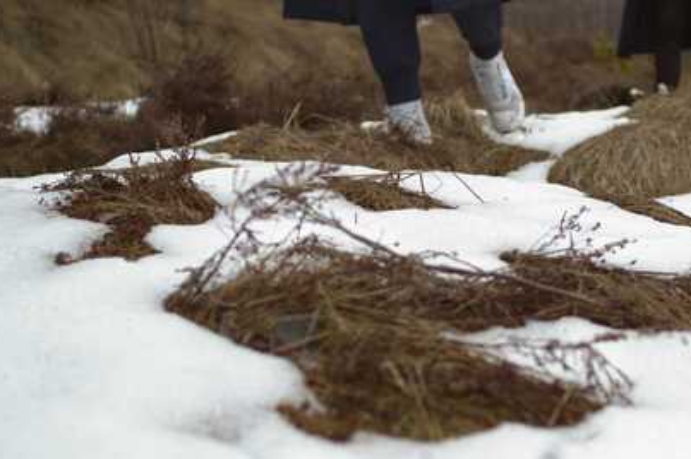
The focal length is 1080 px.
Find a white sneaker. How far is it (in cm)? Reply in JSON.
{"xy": [499, 93], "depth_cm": 287.5}
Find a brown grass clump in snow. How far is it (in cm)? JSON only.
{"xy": [384, 343], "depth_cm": 148.7}
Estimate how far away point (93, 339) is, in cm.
150.4
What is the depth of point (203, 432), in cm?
141.8
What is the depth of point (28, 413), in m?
1.433
